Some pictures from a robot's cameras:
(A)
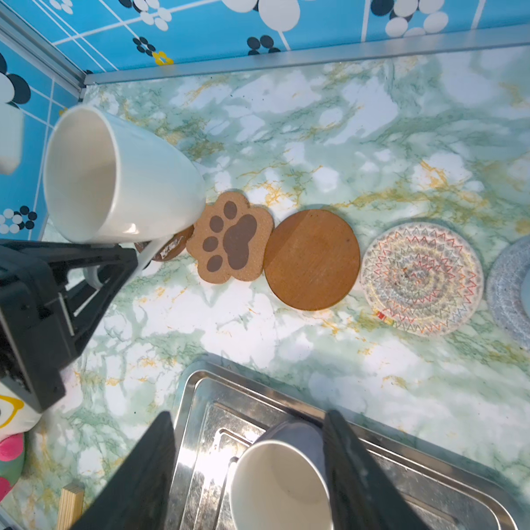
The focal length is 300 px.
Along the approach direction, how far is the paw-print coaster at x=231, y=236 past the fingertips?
298 millimeters
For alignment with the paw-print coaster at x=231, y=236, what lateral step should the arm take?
left by 13 millimeters
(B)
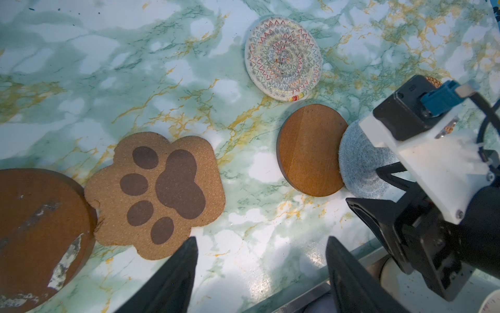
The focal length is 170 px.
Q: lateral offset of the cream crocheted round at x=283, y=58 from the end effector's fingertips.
right by 32 millimeters
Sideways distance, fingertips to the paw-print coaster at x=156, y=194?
left by 104 millimeters
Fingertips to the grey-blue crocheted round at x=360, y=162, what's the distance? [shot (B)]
192 millimeters
